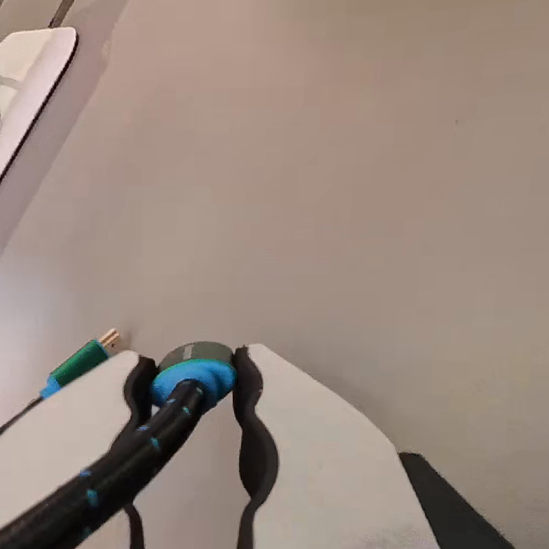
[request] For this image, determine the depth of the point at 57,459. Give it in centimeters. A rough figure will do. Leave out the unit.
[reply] 8
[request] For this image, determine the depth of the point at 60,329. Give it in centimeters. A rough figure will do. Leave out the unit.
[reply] 29
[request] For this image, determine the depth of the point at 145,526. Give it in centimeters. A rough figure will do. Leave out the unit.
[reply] 19
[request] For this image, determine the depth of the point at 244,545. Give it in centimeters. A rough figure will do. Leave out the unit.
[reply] 7
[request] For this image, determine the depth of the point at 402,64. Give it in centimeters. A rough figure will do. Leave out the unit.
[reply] 24
